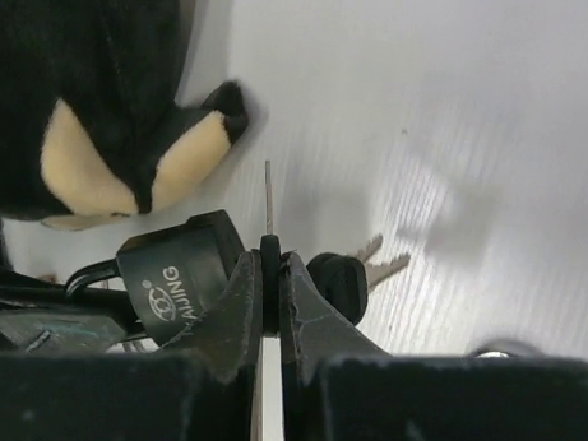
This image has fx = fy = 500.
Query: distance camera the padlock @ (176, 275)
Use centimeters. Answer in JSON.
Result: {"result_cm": 20.0}
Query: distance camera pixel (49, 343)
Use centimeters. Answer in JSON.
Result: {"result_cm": 22.3}
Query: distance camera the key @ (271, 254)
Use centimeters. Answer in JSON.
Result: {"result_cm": 13.9}
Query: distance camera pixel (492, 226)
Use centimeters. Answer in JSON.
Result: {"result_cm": 19.6}
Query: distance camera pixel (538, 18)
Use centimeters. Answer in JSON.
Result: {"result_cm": 17.6}
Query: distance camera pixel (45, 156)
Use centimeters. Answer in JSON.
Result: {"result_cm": 23.3}
